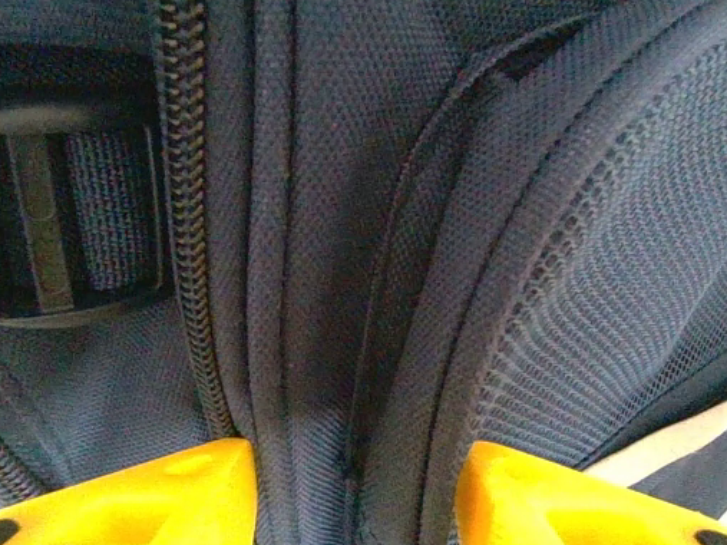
1. 7 centimeters — is the point at (615, 251) closer than that to the camera?
no
2. If you measured straight from the point at (475, 393) to the point at (317, 201) with a ruler, what would you get, in centimeters? A rough figure will do. Number only.
4
3. Which is at a greater distance from the camera, the point at (39, 10) or the point at (185, 340)?
point at (185, 340)
4. Has the point at (286, 95) got more than 10 centimeters of space between it and the camera?
no
